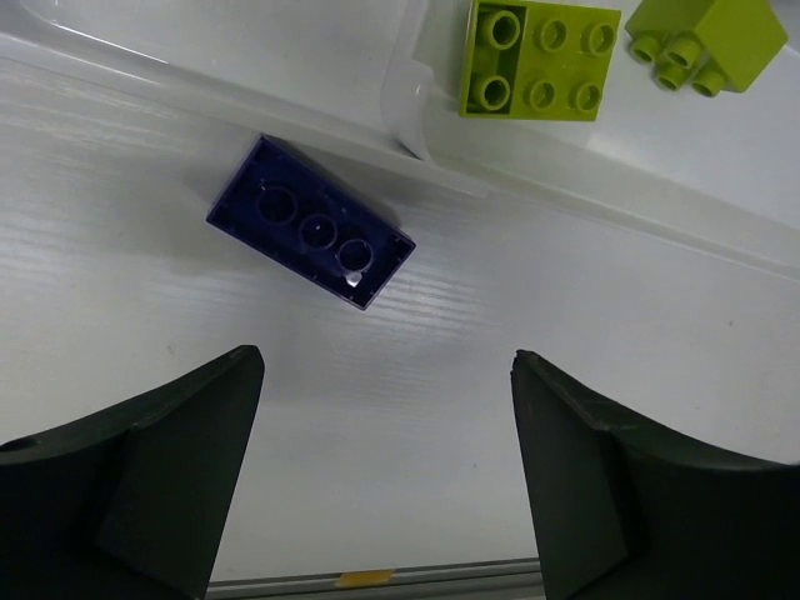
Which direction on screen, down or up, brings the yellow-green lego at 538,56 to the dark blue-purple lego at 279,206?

down

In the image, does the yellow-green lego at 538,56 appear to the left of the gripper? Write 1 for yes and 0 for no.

0

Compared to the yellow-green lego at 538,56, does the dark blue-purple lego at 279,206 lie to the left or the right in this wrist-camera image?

left

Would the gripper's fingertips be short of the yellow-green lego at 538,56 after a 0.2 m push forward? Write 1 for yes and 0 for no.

0

